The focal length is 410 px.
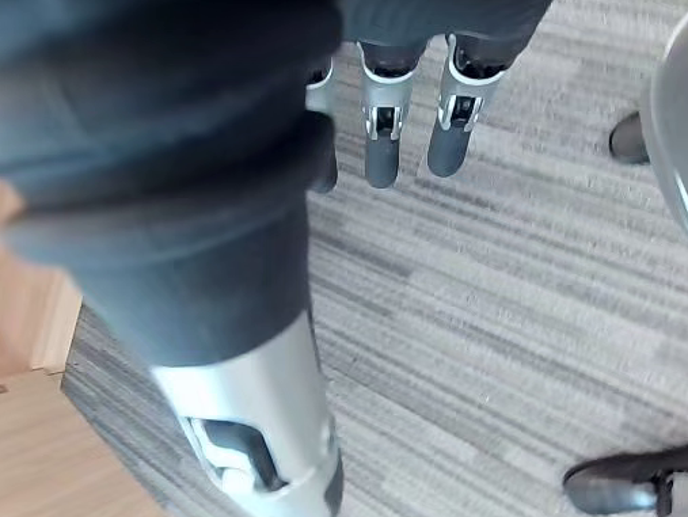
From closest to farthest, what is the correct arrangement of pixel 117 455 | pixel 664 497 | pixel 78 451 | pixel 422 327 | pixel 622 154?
1. pixel 664 497
2. pixel 622 154
3. pixel 422 327
4. pixel 78 451
5. pixel 117 455

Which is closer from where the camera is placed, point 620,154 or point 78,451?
point 620,154

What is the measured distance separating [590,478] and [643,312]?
8.53 inches

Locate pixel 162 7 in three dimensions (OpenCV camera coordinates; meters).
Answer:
(-0.017, -0.024, 0.039)

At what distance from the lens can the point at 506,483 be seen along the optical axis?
562mm

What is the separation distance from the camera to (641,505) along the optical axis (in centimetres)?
47.1

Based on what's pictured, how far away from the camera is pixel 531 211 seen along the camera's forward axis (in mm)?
556

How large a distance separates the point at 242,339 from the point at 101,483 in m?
0.88

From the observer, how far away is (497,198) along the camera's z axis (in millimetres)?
572

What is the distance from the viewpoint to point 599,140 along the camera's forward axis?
0.53 m

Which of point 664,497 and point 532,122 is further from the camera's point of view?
point 532,122

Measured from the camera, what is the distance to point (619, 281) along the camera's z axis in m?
0.52

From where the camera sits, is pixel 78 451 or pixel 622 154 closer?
pixel 622 154

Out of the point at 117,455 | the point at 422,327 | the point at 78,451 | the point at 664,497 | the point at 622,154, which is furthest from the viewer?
the point at 117,455

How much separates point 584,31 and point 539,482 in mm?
587

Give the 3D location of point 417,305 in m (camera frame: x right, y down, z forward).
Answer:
(0.108, 0.071, 0.612)

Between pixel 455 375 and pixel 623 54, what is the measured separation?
0.46m

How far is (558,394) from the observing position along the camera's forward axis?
0.54 metres

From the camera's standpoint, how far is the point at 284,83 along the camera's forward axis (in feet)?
0.17

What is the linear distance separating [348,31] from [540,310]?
1.821 feet

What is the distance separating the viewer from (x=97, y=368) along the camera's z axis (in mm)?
885

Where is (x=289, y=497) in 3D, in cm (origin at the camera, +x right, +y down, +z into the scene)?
(-0.9, 3.8, 6.3)

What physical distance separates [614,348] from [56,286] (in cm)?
98.6
